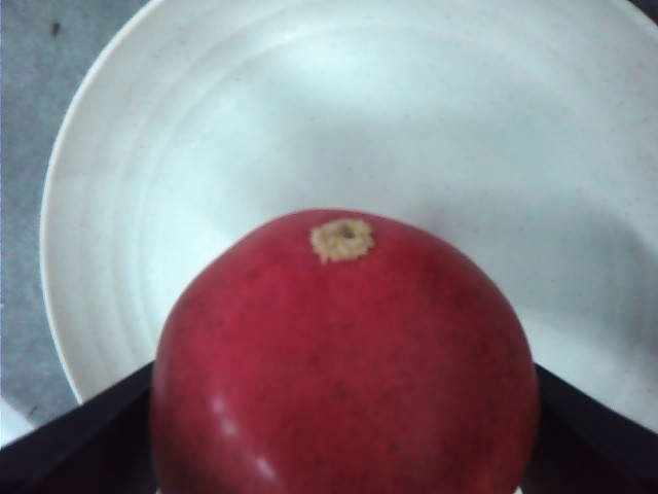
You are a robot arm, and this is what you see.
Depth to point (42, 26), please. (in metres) 0.156 m
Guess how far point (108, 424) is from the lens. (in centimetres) 7.7 cm
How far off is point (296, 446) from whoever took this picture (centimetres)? 6.5 cm
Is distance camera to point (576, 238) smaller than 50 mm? no
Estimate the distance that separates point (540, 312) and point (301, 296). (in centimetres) 9.3 cm
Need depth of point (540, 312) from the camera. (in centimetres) 13.9 cm
